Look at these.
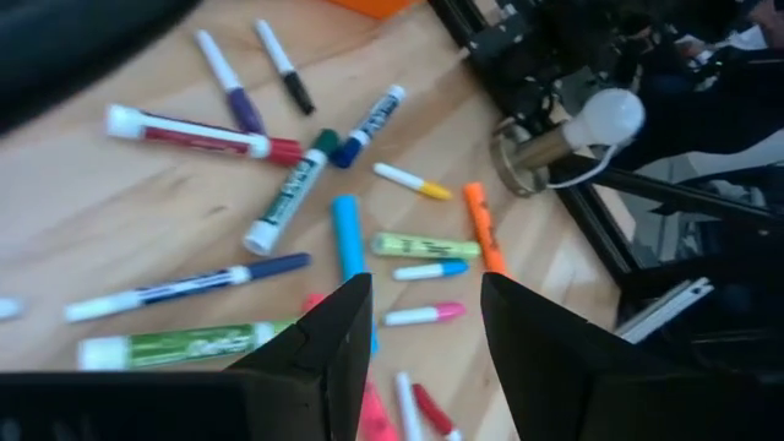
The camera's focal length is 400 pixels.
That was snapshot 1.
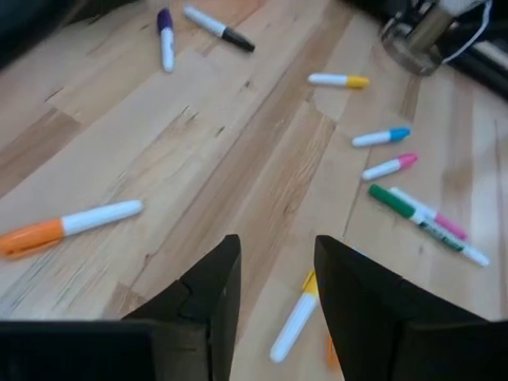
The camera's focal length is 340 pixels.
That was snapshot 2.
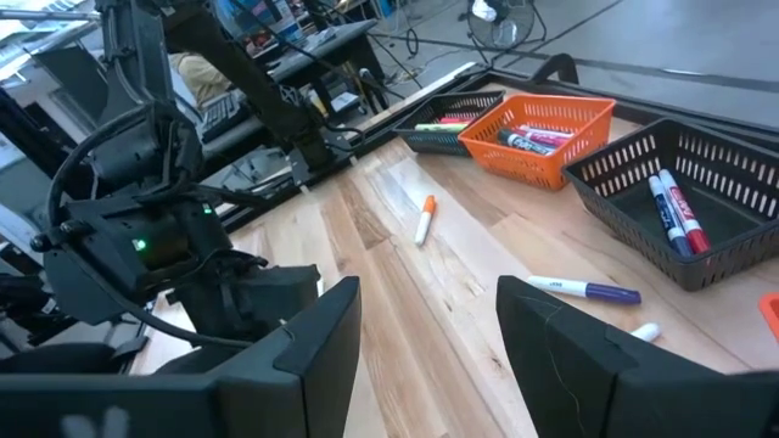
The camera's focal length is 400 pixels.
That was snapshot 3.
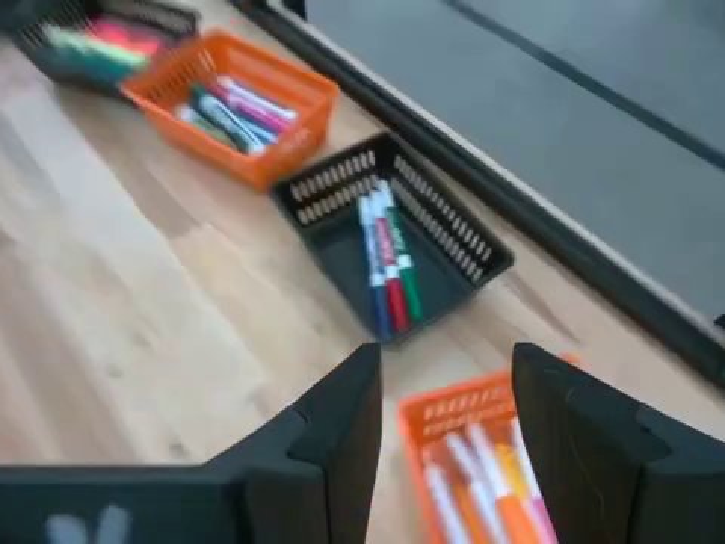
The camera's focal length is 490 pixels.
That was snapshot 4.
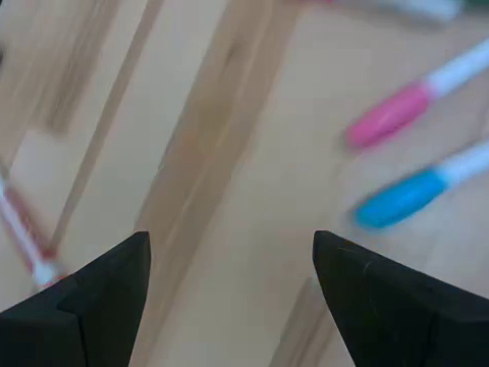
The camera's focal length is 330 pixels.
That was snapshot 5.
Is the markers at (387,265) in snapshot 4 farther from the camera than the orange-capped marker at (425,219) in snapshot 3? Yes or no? no
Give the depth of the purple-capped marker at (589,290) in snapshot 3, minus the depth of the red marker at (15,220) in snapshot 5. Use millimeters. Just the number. 120
